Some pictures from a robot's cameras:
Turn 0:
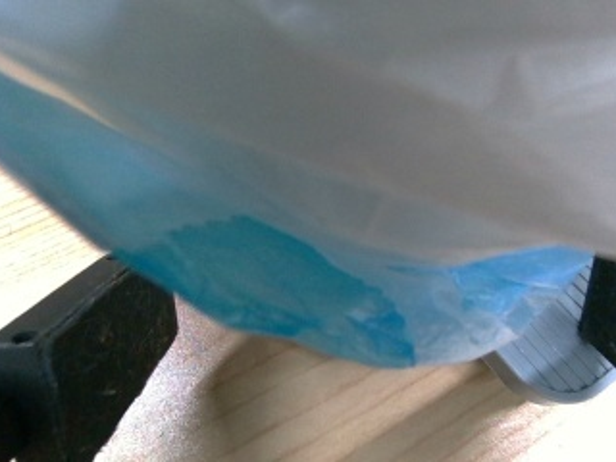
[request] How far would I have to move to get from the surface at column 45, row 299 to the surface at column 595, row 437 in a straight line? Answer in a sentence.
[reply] The estimated distance from the surface at column 595, row 437 to the surface at column 45, row 299 is 12.3 centimetres.
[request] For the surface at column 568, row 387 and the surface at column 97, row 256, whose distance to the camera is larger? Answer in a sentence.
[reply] Between the surface at column 568, row 387 and the surface at column 97, row 256, the one lying at greater depth is the surface at column 97, row 256.
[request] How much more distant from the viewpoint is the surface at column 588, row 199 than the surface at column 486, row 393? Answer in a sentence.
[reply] The depth offset of the surface at column 588, row 199 relative to the surface at column 486, row 393 is 2.3 centimetres.
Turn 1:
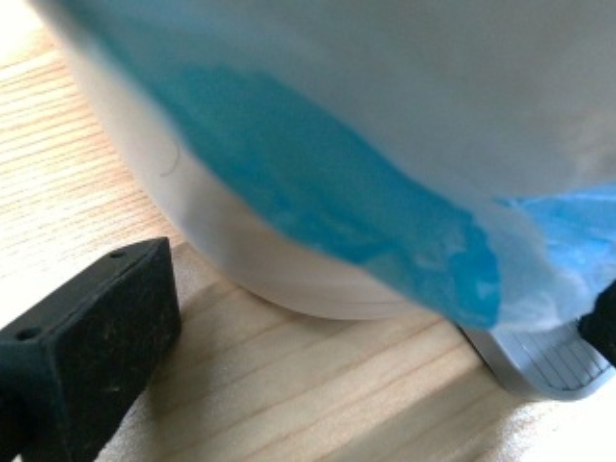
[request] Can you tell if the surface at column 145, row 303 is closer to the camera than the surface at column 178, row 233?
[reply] yep
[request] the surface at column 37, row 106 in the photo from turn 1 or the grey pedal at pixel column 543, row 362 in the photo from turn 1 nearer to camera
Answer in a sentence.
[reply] Comparing how far the surface at column 37, row 106 in the photo from turn 1 and the grey pedal at pixel column 543, row 362 in the photo from turn 1 are from the camera, the nearer is the grey pedal at pixel column 543, row 362 in the photo from turn 1.
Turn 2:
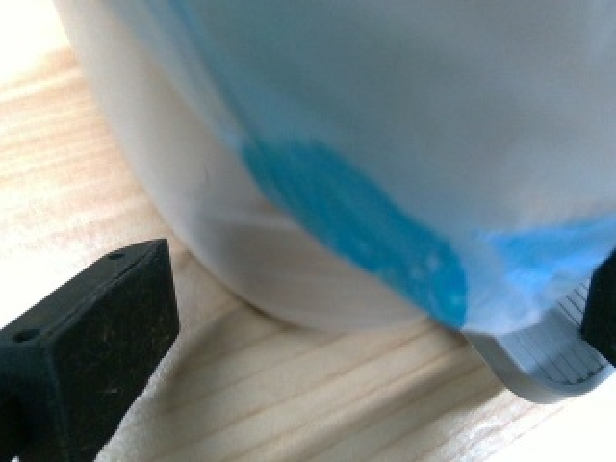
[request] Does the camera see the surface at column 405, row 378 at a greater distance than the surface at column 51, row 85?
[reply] nope
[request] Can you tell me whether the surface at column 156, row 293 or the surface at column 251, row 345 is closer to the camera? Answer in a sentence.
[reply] Measured from the camera, the closer of the surface at column 156, row 293 and the surface at column 251, row 345 is the surface at column 156, row 293.
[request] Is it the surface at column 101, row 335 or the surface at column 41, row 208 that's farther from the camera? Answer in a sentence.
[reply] From the camera's viewpoint, the farther of the surface at column 101, row 335 and the surface at column 41, row 208 is the surface at column 41, row 208.
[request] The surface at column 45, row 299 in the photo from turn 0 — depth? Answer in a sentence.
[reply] The surface at column 45, row 299 in the photo from turn 0 is at a depth of 6.5 centimetres.
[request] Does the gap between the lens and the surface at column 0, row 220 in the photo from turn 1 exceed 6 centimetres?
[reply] yep
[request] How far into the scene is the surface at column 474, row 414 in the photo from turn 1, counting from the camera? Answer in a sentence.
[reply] The depth of the surface at column 474, row 414 in the photo from turn 1 is 9.2 centimetres.
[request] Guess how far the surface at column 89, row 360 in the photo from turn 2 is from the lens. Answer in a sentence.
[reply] The surface at column 89, row 360 in the photo from turn 2 lies at roughly 6.2 centimetres from the camera.
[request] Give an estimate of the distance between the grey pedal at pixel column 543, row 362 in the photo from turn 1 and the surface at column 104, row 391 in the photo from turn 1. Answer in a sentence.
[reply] Measured in 3D, the distance from the grey pedal at pixel column 543, row 362 in the photo from turn 1 to the surface at column 104, row 391 in the photo from turn 1 is 8.8 centimetres.
